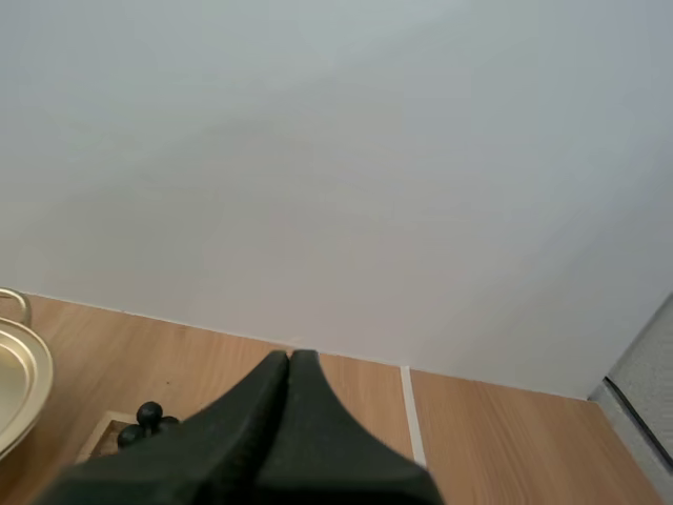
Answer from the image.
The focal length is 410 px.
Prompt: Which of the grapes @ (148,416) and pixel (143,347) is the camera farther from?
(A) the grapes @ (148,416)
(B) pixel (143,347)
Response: B

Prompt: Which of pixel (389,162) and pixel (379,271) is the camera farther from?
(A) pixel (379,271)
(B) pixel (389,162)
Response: A

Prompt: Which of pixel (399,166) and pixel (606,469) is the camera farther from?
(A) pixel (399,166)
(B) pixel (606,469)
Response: B

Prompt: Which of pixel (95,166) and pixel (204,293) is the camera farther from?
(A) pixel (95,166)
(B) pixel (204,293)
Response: B

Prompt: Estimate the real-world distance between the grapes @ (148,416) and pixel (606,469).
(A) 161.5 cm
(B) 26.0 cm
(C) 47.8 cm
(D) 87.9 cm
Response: C

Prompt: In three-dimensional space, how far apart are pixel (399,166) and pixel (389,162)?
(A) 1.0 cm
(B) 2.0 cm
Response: A

